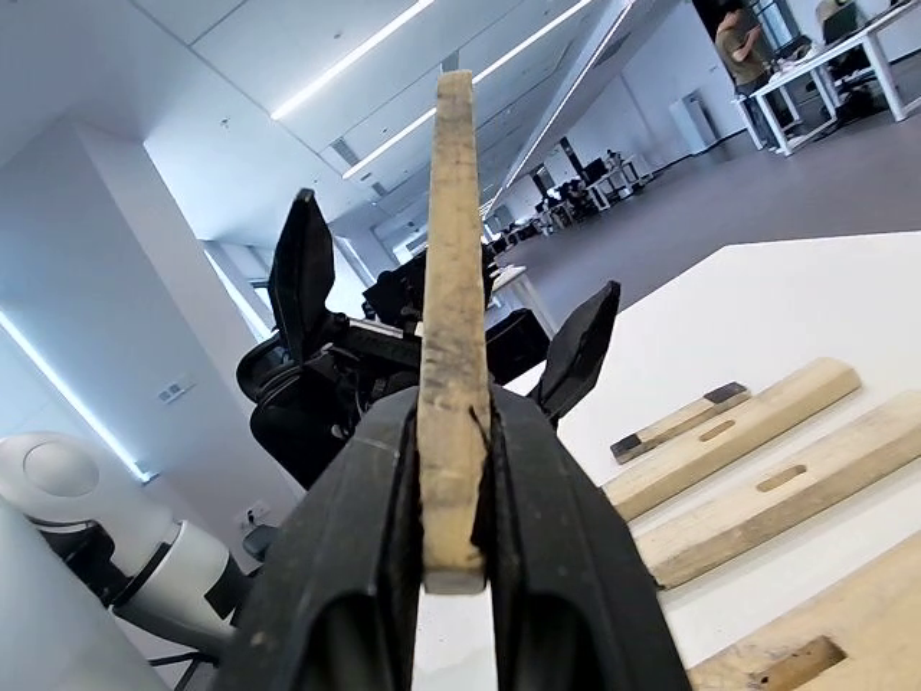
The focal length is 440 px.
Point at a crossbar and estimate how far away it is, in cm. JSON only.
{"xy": [454, 274], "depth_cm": 9.6}
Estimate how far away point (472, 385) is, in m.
0.080
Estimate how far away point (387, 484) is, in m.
0.065
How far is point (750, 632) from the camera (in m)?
0.228
